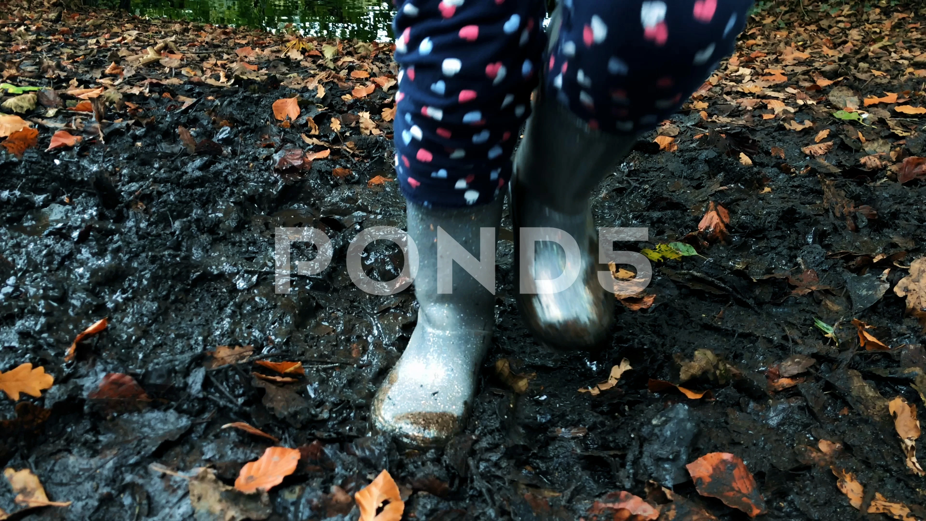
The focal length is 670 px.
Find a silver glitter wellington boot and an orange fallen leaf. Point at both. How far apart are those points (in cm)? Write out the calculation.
Silver glitter wellington boot: pixel (443, 328), depth ≈ 57.4 cm
Orange fallen leaf: pixel (727, 482), depth ≈ 49.3 cm
Gap in the image plane ≈ 23.7 cm
Depth gap = 57.4 − 49.3 = 8.1 cm
Total distance = √(gap in the image plane² + depth gap²) = √(23.7² + 8.1²) = 25.0 cm
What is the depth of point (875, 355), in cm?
61.7
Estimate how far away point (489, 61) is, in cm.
43.1
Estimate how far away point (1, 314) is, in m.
0.596
